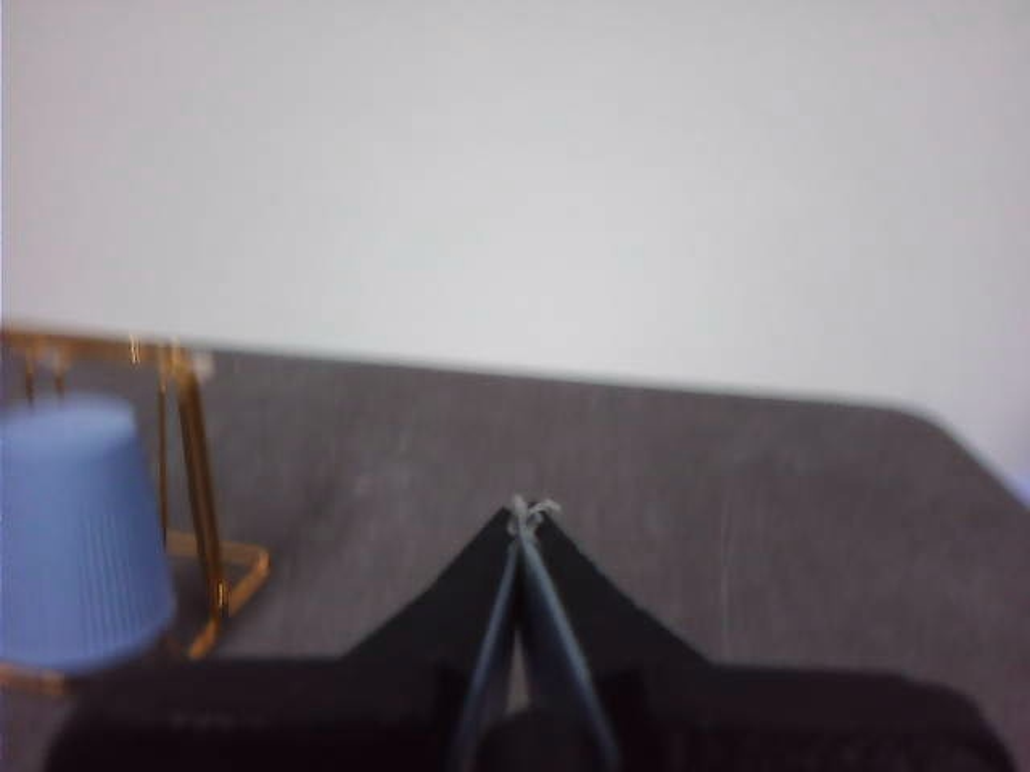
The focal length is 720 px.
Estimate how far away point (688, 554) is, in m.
0.517
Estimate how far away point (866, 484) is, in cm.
63.0
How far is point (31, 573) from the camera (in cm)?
31.3
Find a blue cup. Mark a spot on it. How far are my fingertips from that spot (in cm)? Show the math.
Where the fingertips would meet: at (527, 523), depth ≈ 13.4 cm
Blue cup: at (87, 599), depth ≈ 32.2 cm
Ahead = object depth − fingertip depth = 32.2 − 13.4 = 18.8 cm
Right of the fingertips ≈ -19.4 cm
Down from the fingertips ≈ 7.0 cm
Total distance = √(ahead² + right² + down²) = √(18.8² + (-19.4)² + 7.0²) = 27.9 cm
